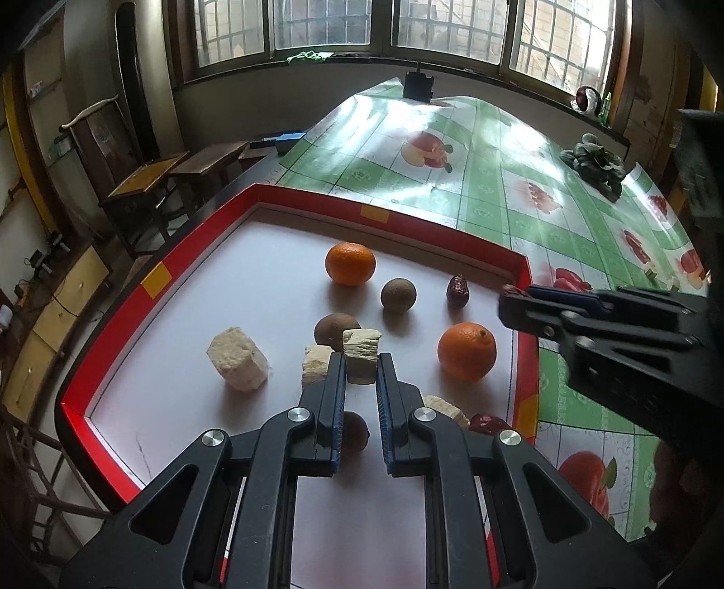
Seen from the camera, the pale crumbly cube seen at (361, 356) lies at a depth of 114 mm.
In camera coordinates, the red date seen at (457, 291) has a depth of 184 mm.
Between the red date seen at (457, 291) and the pale crumbly cube seen at (361, 356), the distance is 101 mm.
The red-rimmed tray seen at (156, 281) and the brown round fruit seen at (398, 293) sit about 180 mm from each other.
The red-rimmed tray seen at (156, 281) is at a depth of 172 mm.
Between the surface at (521, 275) and the table seen at (480, 181), the lens is nearest to the surface at (521, 275).
The brown round fruit seen at (398, 293) sits deeper in the scene than the surface at (416, 453), by 107 mm.
